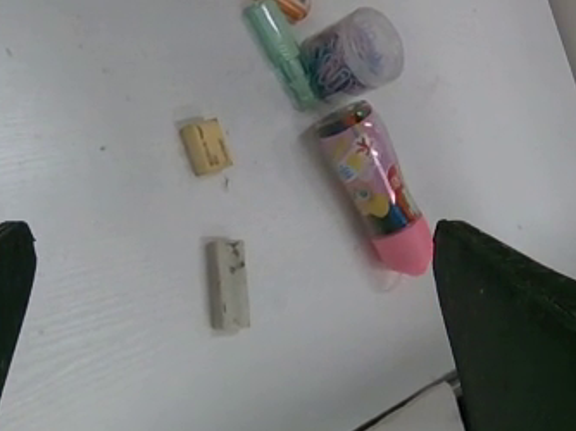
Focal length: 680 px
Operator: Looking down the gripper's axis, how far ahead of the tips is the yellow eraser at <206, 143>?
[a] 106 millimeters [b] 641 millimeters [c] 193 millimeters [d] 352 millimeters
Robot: c
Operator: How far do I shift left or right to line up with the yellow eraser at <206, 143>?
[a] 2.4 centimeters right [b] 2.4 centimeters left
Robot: b
